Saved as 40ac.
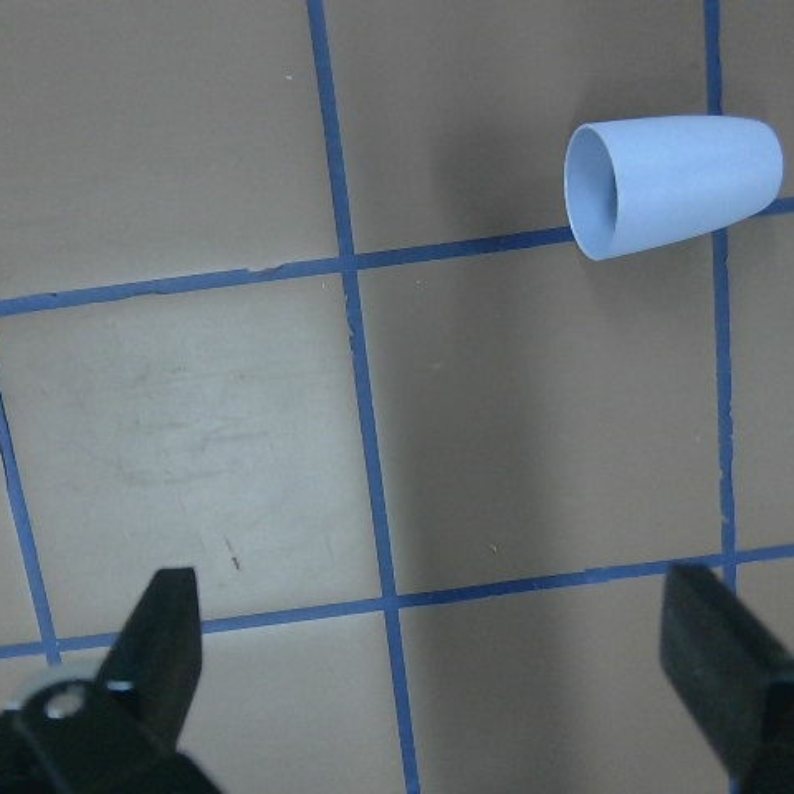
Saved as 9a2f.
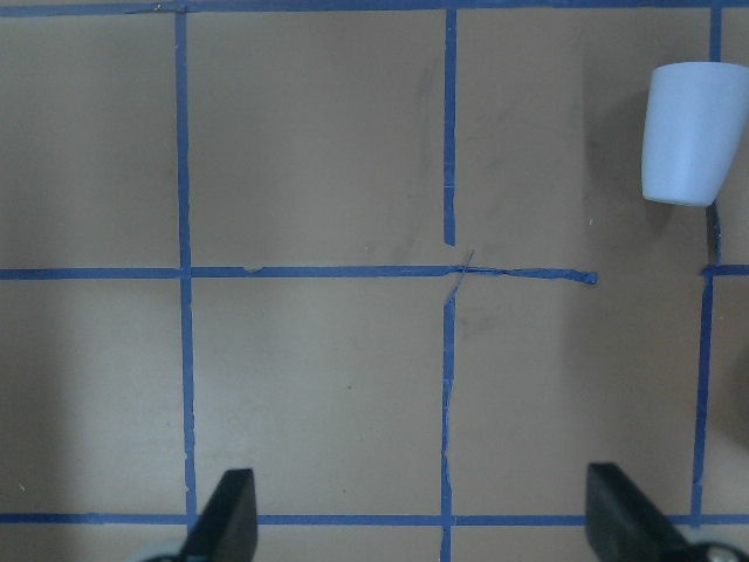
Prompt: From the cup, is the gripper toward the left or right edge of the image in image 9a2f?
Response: Left

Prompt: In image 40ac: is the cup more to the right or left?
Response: Right

